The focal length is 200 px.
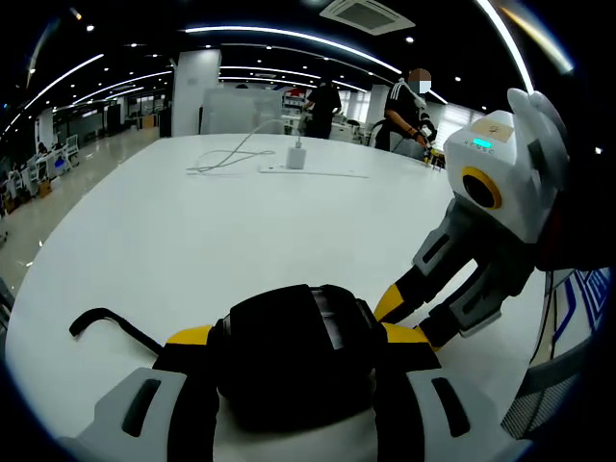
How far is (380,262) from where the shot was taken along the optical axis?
0.245m

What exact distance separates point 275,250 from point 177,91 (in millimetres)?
4913

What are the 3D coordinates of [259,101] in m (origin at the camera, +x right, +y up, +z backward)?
(-0.246, 0.737, -0.940)

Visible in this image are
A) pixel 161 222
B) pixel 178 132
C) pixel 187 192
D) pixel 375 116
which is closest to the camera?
pixel 161 222

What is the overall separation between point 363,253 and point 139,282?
26.4 centimetres

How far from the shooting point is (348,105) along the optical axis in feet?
17.181

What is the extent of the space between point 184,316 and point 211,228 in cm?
13.1

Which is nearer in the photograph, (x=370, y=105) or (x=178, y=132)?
(x=178, y=132)

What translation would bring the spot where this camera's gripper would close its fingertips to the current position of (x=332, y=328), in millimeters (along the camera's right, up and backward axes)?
(8, 20, 38)

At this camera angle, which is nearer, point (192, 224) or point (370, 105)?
point (192, 224)

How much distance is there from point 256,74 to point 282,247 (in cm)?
667.4

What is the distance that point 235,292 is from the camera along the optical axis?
0.571 feet

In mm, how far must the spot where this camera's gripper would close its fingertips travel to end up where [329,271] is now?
106

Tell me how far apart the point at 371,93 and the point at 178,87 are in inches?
209.61

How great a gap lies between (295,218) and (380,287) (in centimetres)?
15.3

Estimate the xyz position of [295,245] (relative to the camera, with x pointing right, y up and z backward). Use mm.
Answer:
(-10, -14, -244)

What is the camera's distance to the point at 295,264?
0.715 ft

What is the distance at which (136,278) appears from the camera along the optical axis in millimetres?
154

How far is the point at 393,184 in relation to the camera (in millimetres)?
549

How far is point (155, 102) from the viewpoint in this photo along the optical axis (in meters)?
3.110

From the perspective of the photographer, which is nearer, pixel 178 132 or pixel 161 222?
pixel 161 222

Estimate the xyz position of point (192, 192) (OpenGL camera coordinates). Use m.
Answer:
(-0.196, 0.074, -0.319)

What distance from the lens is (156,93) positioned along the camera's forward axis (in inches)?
117.31

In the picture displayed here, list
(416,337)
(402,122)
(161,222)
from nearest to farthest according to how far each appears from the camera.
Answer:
(416,337)
(161,222)
(402,122)

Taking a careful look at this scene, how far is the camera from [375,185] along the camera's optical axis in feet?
1.649

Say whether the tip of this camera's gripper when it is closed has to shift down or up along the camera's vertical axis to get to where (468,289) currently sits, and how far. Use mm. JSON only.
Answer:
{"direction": "up", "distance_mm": 23}

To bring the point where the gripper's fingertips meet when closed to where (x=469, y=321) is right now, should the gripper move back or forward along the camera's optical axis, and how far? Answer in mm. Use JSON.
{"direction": "back", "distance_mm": 30}
